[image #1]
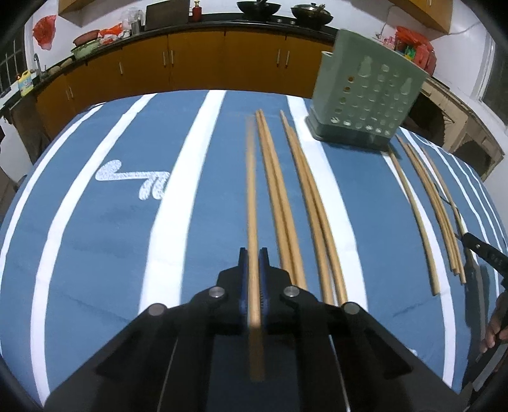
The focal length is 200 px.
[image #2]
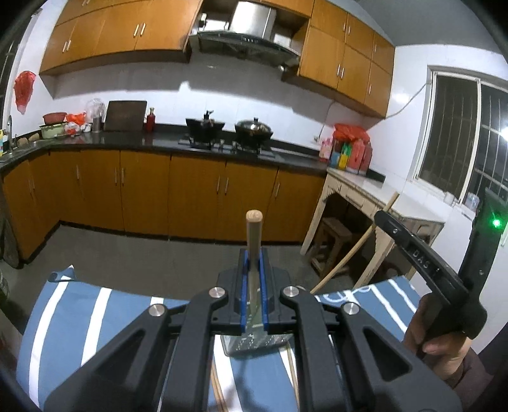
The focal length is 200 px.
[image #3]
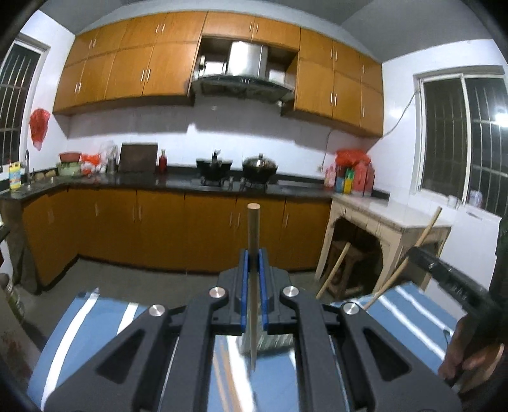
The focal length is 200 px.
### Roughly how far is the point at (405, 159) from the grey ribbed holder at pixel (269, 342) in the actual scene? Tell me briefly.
About 201.6 centimetres.

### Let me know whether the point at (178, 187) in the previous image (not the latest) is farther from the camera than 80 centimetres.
yes

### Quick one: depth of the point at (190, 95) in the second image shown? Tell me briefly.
The camera is 149.9 centimetres from the point at (190, 95) in the second image shown.

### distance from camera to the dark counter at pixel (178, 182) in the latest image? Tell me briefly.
About 143.4 centimetres.

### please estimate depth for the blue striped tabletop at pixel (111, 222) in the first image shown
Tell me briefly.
13.4 centimetres.

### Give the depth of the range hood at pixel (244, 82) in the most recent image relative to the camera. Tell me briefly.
Approximately 133.2 centimetres.

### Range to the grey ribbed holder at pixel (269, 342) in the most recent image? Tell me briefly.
32.7 centimetres or so.

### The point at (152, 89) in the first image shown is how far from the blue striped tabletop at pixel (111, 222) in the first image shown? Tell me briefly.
I'd say 147.5 centimetres.

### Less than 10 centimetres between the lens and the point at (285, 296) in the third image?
yes

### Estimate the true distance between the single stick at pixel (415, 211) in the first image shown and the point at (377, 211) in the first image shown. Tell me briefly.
Around 6.6 centimetres, point to point.

